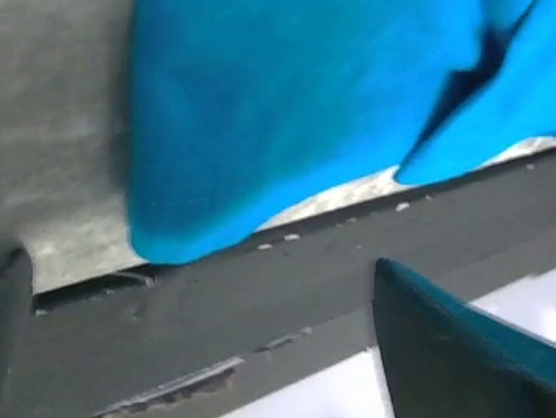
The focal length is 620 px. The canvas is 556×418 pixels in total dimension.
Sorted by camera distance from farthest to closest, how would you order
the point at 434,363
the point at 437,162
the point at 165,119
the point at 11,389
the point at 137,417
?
the point at 137,417, the point at 437,162, the point at 11,389, the point at 165,119, the point at 434,363

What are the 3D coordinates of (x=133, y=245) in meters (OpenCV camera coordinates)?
(-0.036, 0.009, 0.150)

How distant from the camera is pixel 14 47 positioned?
104 mm

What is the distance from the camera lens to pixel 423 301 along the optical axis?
0.376 ft

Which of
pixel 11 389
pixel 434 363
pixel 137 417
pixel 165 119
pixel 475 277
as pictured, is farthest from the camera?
pixel 475 277

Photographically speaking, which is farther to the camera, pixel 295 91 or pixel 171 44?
pixel 295 91

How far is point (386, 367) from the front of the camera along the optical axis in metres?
0.14

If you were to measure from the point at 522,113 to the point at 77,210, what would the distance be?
135mm

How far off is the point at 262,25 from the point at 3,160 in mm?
59

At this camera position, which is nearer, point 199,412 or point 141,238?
point 141,238

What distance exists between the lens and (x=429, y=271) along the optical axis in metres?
0.30

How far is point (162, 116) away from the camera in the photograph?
5.01 inches

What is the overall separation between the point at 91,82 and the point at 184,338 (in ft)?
0.38

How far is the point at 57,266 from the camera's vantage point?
154 mm

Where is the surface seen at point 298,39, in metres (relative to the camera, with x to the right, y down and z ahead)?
(0.004, -0.036, 0.131)

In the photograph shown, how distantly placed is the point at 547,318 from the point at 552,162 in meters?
0.31

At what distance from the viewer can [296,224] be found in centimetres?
20.6

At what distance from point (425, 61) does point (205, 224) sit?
0.225 feet

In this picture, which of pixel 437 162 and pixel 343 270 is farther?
pixel 343 270

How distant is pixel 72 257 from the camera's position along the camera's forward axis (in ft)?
0.51

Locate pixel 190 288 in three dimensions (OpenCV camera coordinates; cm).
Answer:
(-2.8, 2.5, 19.3)

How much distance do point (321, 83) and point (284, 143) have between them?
0.055 ft

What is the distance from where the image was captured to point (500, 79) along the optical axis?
171mm
